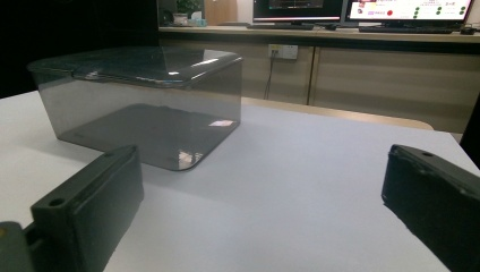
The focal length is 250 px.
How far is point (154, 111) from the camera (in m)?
0.24
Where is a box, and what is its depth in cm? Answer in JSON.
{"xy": [140, 107], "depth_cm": 24.7}
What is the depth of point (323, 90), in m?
1.48
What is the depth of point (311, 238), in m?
0.19
